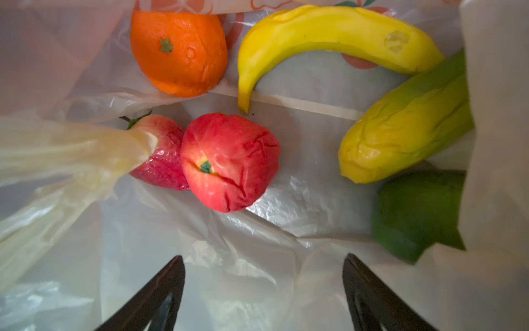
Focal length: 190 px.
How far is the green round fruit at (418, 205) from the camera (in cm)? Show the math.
Actual span ≈ 5.6 cm
Edge pixels: (418, 171), (418, 259)
Span in the image = 259 − 171 = 88 px
Distance from the camera = focal length × actual span / span in the image = 190 × 5.6 / 88 = 12.1 cm
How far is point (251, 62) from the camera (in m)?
0.154
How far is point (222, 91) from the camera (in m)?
0.181
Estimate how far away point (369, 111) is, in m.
0.132
